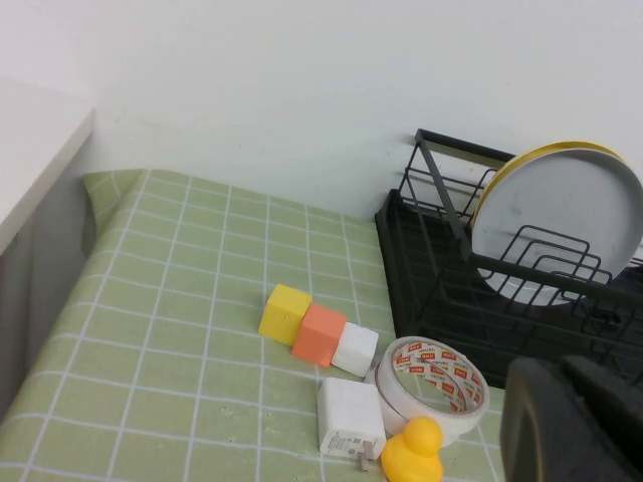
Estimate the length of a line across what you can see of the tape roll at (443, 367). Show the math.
Actual size ≈ 9.2 cm
Opposite edges: (383, 355), (468, 431)
Size in the image = √((468 - 383)² + (431 - 355)²) = 114 px
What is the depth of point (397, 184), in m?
0.82
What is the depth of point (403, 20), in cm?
70.0
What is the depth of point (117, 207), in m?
0.78
